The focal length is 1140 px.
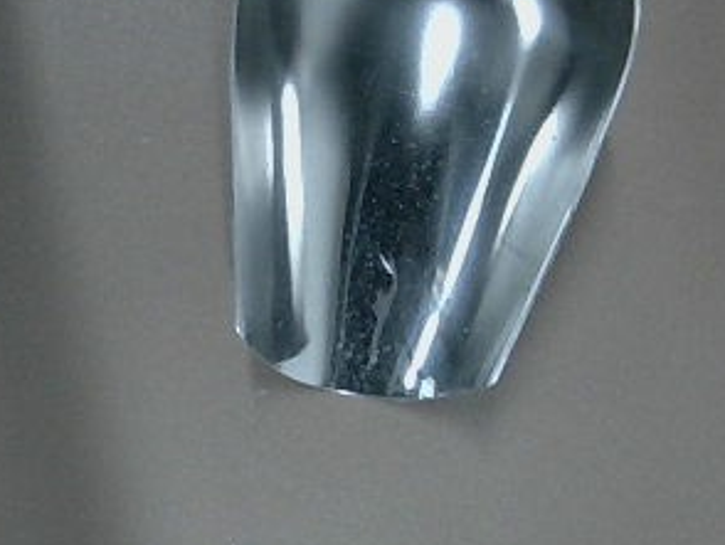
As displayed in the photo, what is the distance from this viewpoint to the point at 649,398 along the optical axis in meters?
0.322

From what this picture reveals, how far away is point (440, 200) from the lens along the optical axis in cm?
29.5

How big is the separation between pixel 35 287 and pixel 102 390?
3.4 centimetres

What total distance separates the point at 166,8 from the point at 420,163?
8.3 centimetres

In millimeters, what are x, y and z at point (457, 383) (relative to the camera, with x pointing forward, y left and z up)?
(300, -25, -29)

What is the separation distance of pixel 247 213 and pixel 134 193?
0.038 metres

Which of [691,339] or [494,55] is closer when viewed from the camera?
[494,55]

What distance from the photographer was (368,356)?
301 mm

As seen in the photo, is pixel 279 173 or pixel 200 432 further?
pixel 200 432

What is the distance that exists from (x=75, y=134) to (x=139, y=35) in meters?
0.032

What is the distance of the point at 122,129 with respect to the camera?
12.18 inches

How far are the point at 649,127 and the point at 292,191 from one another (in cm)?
10.2

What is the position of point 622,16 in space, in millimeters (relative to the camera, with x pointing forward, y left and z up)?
(288, -63, 62)

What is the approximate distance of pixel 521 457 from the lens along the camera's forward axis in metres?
0.319

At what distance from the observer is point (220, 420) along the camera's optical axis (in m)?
0.313

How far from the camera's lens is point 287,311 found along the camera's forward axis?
297 mm

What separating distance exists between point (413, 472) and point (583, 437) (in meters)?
0.048

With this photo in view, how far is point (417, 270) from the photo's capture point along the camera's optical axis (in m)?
0.297

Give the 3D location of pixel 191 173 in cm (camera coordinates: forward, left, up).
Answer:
(31.1, 4.7, 2.7)

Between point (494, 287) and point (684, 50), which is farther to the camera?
point (684, 50)

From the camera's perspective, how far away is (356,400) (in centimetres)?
31.6
